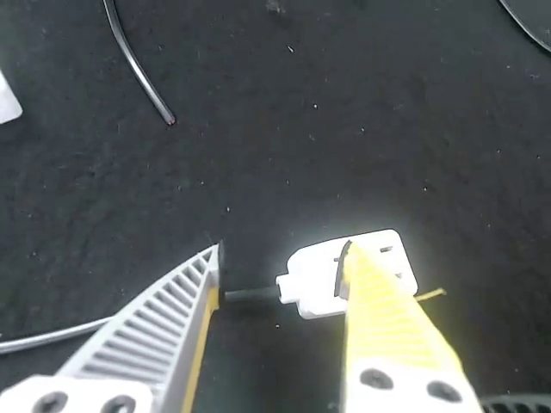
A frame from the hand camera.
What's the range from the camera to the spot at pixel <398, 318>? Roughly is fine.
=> About 9 cm
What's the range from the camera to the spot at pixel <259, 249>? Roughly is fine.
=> About 18 cm
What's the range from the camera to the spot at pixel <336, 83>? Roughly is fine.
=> About 23 cm
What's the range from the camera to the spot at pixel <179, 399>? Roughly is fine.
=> About 8 cm
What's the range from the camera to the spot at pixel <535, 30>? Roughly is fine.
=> About 28 cm
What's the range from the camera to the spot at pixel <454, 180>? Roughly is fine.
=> About 21 cm
